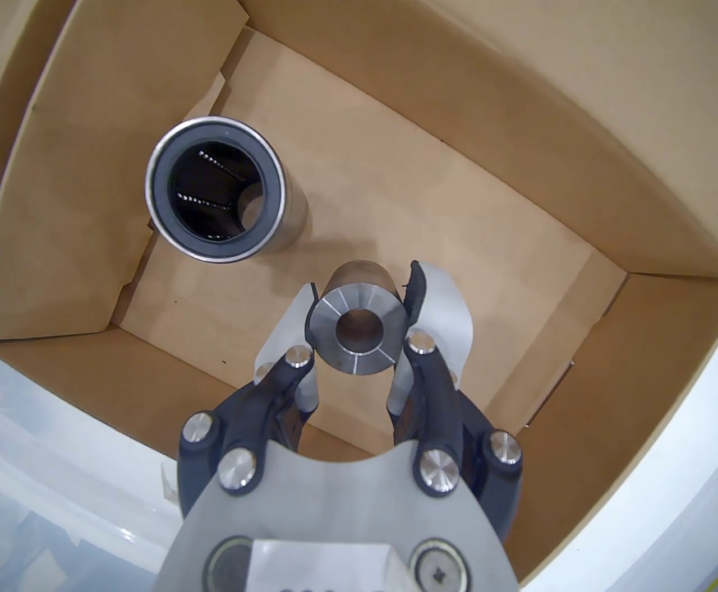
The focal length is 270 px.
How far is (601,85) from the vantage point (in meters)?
0.082

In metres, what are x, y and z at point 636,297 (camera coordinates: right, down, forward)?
(0.183, 0.008, 0.158)

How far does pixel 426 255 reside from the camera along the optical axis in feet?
0.544

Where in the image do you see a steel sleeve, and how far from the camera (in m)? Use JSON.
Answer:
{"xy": [359, 329], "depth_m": 0.108}

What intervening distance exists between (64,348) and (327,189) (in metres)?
0.167

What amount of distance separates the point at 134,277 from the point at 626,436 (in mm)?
301

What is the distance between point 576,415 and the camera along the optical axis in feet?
0.526

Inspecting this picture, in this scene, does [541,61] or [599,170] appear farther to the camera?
[599,170]

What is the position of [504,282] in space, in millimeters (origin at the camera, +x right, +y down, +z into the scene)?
(98, -1, 170)

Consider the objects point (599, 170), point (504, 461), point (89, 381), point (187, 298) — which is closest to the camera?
point (504, 461)

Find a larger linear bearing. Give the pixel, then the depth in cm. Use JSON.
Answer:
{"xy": [215, 191], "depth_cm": 12.9}

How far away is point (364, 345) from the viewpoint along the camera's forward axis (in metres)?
0.106

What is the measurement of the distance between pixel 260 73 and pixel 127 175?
0.293 feet

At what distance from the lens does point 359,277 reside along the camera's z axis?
0.107 meters

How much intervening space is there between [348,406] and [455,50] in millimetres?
196

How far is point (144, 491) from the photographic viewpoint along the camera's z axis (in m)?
0.197

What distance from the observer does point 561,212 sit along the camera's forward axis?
0.148 m

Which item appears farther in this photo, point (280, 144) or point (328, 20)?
point (280, 144)

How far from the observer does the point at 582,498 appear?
13.3 cm
